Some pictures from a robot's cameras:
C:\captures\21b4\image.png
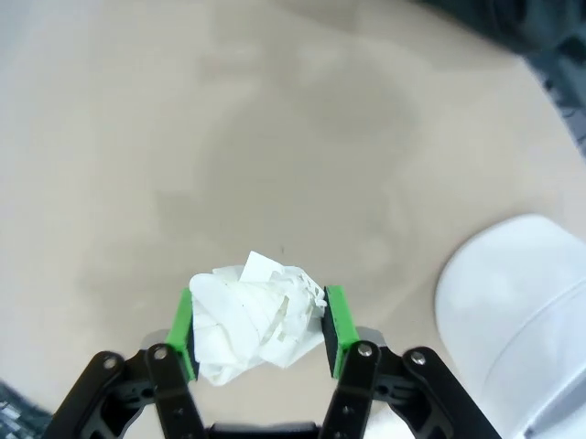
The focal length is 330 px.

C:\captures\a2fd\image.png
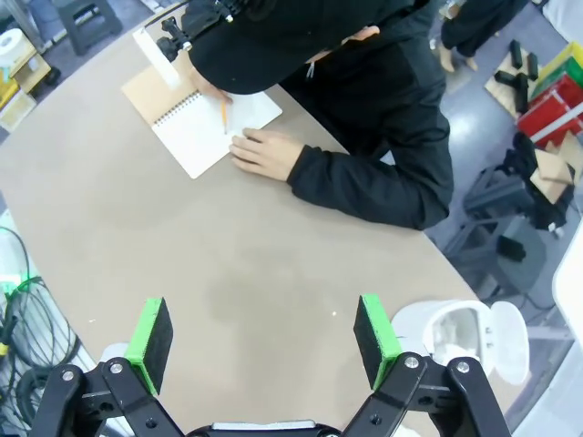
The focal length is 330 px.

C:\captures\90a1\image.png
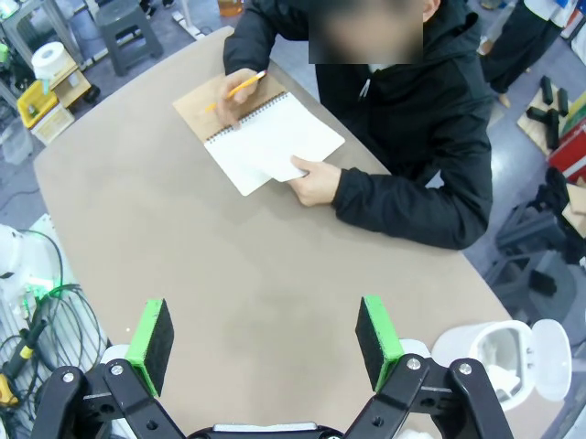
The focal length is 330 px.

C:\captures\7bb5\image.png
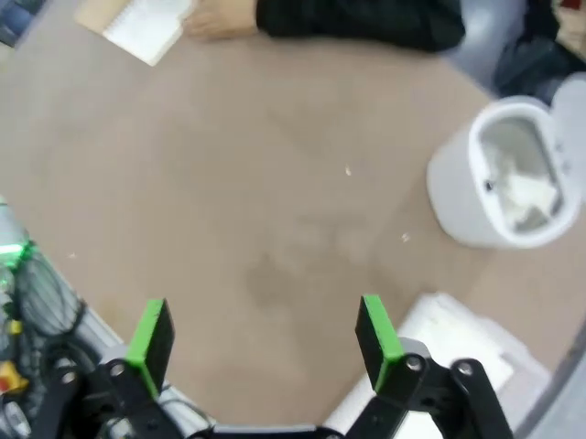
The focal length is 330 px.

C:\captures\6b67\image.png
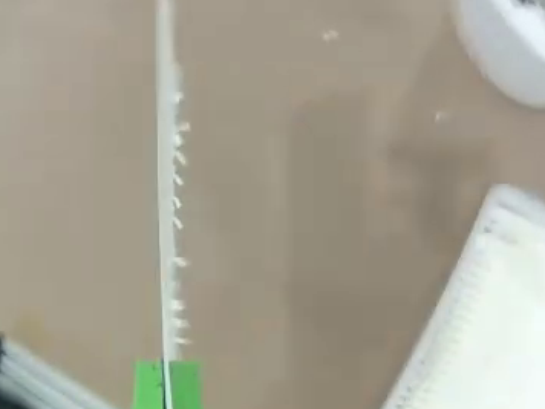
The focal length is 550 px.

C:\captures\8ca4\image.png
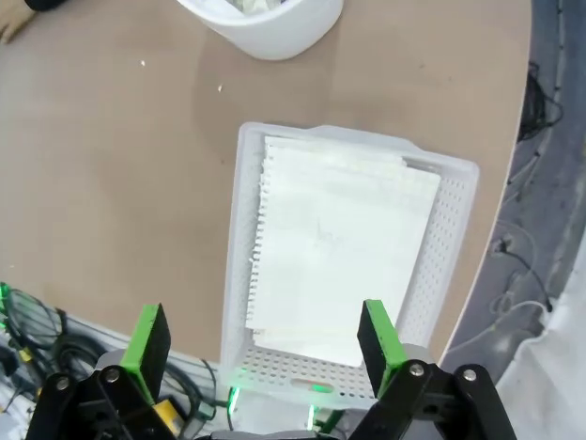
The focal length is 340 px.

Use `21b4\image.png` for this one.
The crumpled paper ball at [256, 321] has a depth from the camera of 12.9 cm.
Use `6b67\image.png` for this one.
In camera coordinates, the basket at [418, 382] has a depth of 41.1 cm.
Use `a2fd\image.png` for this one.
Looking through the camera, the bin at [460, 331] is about 47.1 cm away.
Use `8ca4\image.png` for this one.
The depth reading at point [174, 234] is 39.9 cm.
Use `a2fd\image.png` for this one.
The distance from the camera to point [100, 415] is 7.9 cm.
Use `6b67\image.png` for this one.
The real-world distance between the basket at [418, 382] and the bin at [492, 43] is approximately 25.6 cm.
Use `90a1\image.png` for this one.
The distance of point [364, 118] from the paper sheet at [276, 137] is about 22.5 cm.
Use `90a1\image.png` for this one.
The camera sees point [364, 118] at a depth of 71.0 cm.
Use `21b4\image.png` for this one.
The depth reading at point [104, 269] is 21.8 cm.
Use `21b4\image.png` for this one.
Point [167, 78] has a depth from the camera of 16.6 cm.
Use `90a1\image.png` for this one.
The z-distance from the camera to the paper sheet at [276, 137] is 62.3 cm.
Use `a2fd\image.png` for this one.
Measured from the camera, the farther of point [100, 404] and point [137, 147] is point [137, 147].
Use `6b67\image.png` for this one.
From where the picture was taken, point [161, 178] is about 46.0 cm away.
